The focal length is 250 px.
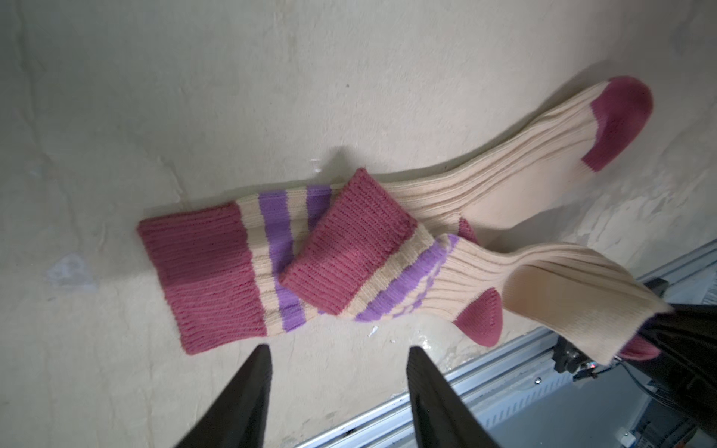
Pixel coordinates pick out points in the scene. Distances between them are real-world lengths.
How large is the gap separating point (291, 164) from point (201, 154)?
38mm

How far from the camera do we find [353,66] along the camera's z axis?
0.115 metres

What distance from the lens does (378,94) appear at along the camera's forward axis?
0.123 meters

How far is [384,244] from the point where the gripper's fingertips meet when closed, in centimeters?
5.6

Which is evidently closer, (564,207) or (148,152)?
(148,152)

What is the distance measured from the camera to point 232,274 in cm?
12.8

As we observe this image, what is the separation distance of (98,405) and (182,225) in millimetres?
104

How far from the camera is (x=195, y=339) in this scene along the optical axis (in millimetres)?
133

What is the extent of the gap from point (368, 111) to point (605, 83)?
0.175 metres

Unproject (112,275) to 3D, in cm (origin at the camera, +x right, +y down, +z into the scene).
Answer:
(-10.4, 2.4, 11.1)

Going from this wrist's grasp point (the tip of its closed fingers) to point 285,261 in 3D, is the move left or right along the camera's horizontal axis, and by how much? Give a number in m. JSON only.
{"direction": "left", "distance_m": 0.034}

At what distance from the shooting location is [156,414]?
142 mm

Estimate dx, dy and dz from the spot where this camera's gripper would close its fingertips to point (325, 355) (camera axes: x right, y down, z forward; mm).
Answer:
(-15, 38, 76)

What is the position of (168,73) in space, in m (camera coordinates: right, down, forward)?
(-0.067, -0.051, 0.095)

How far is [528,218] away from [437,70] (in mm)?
136

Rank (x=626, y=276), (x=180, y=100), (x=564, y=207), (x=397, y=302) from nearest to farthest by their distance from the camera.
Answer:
(x=180, y=100) < (x=397, y=302) < (x=626, y=276) < (x=564, y=207)

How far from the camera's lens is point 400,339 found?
0.628 ft

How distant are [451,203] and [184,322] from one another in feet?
0.539

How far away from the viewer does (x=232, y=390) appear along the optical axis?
0.072m

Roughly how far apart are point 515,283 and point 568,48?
0.515 ft

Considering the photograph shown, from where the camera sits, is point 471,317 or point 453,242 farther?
point 471,317

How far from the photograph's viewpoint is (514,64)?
0.472 ft

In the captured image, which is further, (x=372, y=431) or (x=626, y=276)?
(x=372, y=431)

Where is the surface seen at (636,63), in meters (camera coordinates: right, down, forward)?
(0.207, -0.103, 0.179)

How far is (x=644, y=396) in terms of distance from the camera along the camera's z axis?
1.573ft

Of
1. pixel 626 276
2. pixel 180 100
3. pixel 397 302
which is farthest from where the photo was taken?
pixel 626 276

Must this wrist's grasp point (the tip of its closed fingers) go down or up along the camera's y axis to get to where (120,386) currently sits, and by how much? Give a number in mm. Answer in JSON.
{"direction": "down", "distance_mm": 32}
